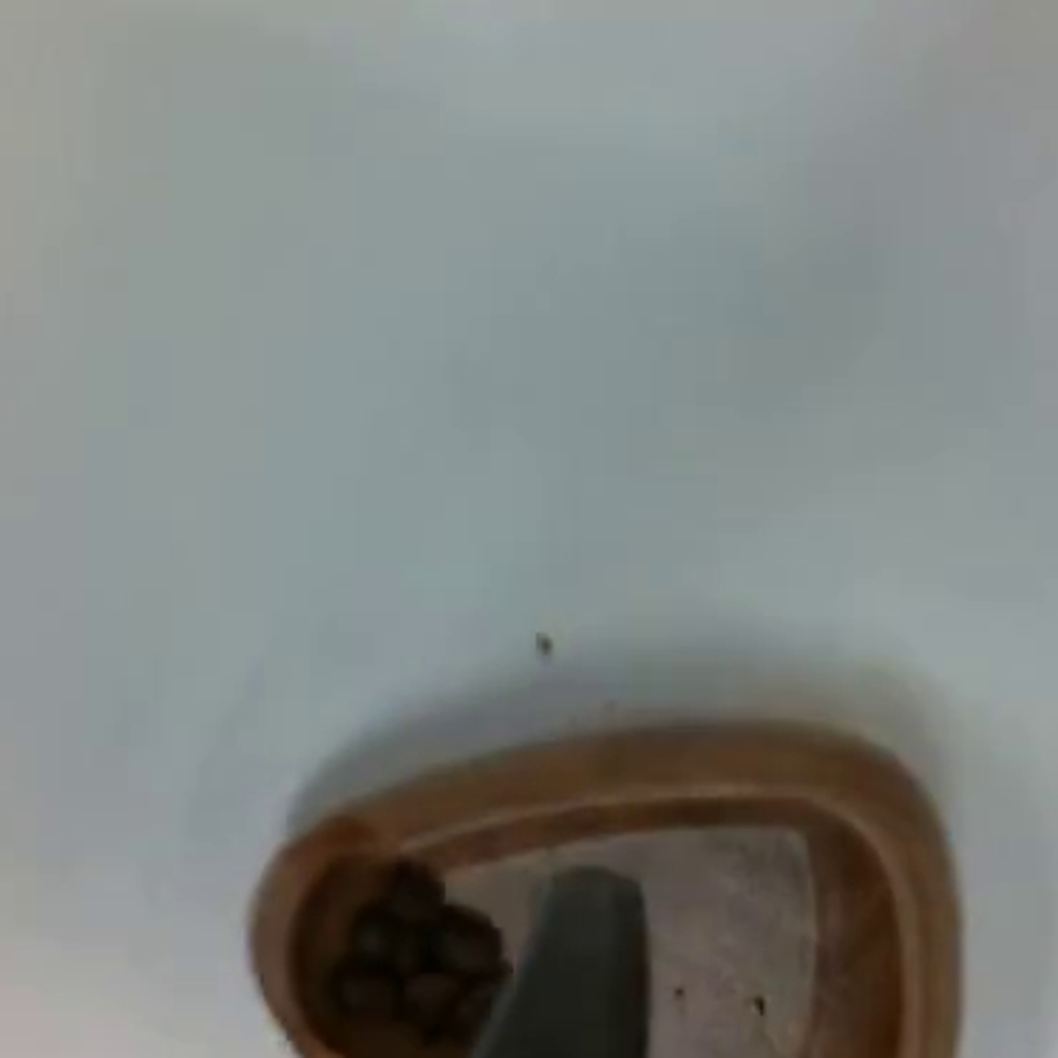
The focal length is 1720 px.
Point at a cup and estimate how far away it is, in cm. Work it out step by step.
Position in the image: (877, 872)
Opposite edges: (253, 937), (957, 937)
Apparent span = 957 - 253 = 704 px
True span ≈ 9.6 cm
Depth = focal length * true span / apparent span = 1720 * 9.6 / 704 = 23.5 cm
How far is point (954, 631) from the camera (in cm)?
24.7
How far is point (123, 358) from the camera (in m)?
0.26
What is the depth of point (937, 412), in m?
0.25
